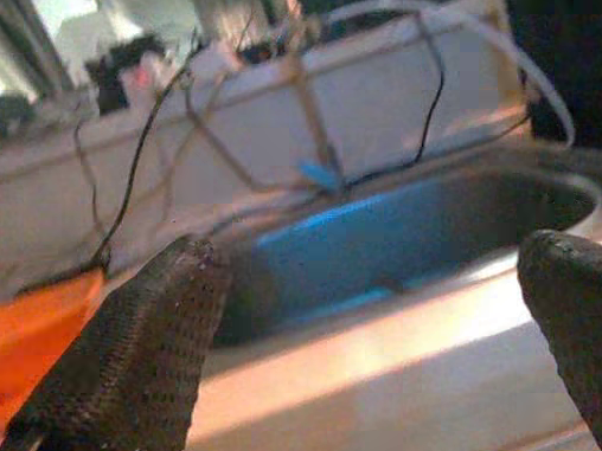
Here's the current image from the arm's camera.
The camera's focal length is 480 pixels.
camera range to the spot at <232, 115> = 764 millimetres
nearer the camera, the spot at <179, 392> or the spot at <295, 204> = the spot at <179, 392>
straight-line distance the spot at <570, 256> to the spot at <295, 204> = 729 millimetres
